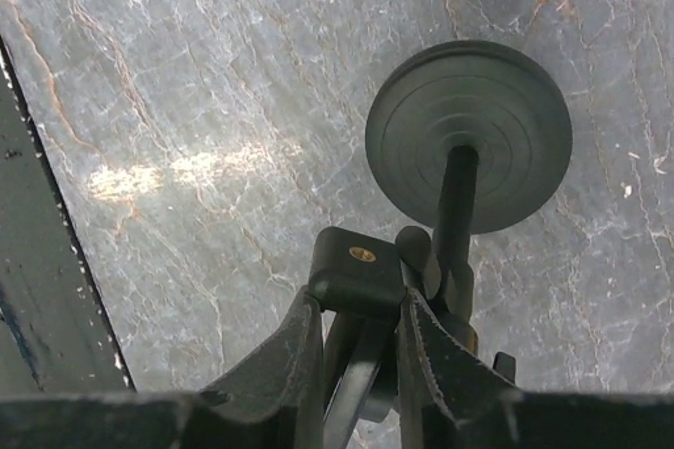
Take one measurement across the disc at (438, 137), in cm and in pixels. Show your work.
Actual size ≈ 11.2 cm
Opposite edges: (365, 137), (570, 137)
Apparent size = 570 - 365 = 205 px
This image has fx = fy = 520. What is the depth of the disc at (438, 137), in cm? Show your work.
Depth = focal length * actual size / apparent size = 520 * 11.2 / 205 = 28.4 cm
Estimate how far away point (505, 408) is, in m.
0.034
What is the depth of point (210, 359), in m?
0.360
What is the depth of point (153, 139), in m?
0.302
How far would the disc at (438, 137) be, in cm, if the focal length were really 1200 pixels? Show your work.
Depth = focal length * actual size / apparent size = 1200 * 11.2 / 205 = 65.6 cm
